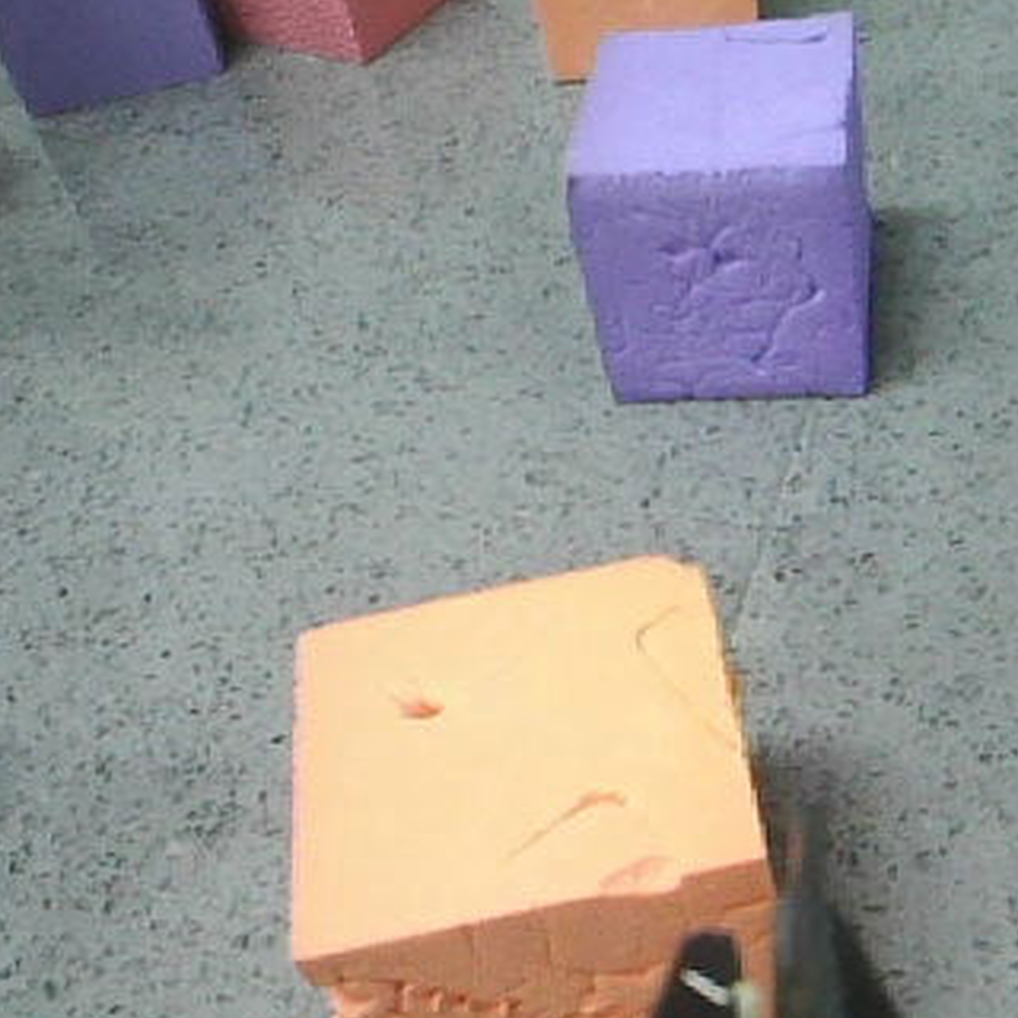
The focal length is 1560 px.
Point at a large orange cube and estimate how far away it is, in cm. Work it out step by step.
Position in the image: (529, 806)
Opposite edges: (293, 904), (754, 807)
Size in pixels = sqrt((754 - 293)**2 + (904 - 807)**2) = 471 px
Physical size ~ 6.2 cm
Distance from the camera = focal length * physical size / size in pixels = 1560 * 6.2 / 471 = 20.5 cm
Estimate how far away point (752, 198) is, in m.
0.316
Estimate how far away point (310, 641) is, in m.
0.239
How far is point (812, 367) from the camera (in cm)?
34.8
